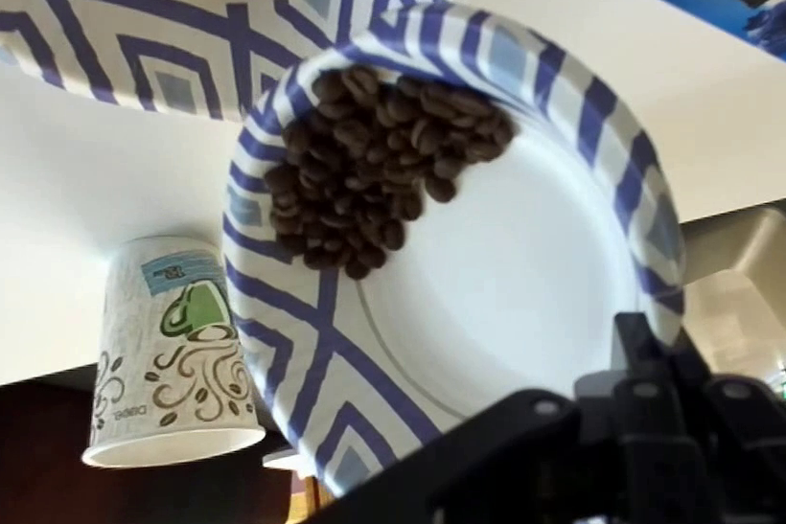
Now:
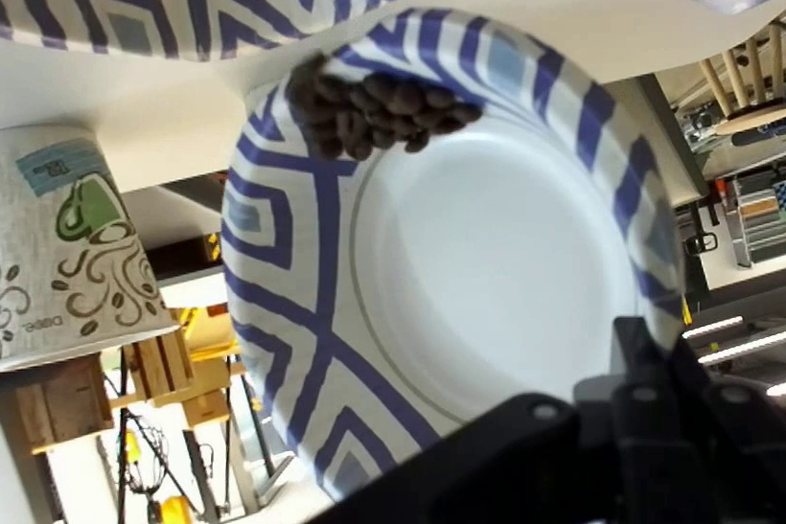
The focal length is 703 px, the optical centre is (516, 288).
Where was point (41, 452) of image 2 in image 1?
out of view
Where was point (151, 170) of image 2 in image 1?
hidden
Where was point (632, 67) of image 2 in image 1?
[761, 191]
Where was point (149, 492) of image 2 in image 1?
out of view
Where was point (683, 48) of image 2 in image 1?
out of view
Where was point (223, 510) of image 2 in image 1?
out of view
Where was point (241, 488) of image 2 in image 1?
out of view
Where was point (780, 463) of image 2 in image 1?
on the gripper
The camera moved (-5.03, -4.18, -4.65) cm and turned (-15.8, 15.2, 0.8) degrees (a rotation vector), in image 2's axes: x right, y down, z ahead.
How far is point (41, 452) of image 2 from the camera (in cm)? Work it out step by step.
Match in image 1: out of view, so can't triangulate
Depth by eye: about 212.6 cm
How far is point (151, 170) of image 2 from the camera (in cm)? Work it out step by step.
Match in image 1: hidden, so can't triangulate
Depth by eye: about 48.7 cm
